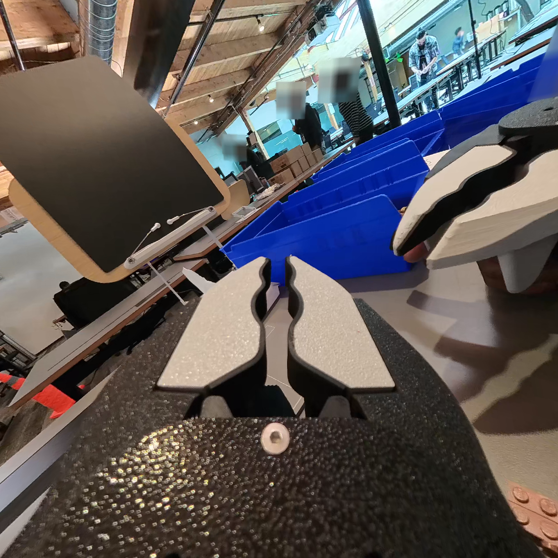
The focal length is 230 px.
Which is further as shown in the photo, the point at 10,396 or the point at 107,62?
the point at 10,396

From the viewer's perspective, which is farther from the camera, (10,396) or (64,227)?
(10,396)

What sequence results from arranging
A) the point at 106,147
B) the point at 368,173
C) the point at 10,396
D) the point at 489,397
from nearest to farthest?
the point at 489,397 < the point at 368,173 < the point at 106,147 < the point at 10,396

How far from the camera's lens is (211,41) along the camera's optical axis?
176.60 inches

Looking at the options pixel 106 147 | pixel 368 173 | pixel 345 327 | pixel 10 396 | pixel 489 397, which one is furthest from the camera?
pixel 10 396

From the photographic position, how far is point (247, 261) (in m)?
0.394

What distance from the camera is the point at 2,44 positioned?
2193 millimetres

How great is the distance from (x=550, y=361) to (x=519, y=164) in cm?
12.0

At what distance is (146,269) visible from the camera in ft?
11.947

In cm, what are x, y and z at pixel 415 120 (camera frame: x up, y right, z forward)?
(42.5, 36.6, 62.6)

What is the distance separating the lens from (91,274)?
0.425 m

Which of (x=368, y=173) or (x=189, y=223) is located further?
(x=189, y=223)

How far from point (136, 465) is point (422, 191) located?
6.76 inches

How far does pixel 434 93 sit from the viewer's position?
13.460 feet

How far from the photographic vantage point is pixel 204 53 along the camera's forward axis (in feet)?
14.762

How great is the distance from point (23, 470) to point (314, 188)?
0.650 meters

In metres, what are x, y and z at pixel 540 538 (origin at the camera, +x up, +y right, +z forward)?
(-0.103, 0.104, 0.093)

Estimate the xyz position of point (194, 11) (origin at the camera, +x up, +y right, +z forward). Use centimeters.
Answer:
(384.4, -121.7, 336.4)

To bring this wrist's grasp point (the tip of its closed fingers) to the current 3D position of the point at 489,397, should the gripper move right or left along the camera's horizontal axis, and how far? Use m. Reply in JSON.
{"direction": "right", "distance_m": 0.130}

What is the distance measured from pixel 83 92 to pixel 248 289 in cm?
66.7

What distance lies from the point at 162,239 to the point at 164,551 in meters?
0.494

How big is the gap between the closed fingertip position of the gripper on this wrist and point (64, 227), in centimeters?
47.1

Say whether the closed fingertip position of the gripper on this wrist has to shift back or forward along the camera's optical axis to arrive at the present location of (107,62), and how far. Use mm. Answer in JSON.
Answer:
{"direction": "forward", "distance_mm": 2303}

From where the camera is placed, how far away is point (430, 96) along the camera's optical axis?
4.204 metres

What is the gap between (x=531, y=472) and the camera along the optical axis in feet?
0.367

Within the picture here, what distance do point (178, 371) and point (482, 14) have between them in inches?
256.49

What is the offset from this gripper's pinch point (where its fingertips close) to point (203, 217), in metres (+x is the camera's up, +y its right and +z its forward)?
(0.121, -0.162, 0.360)
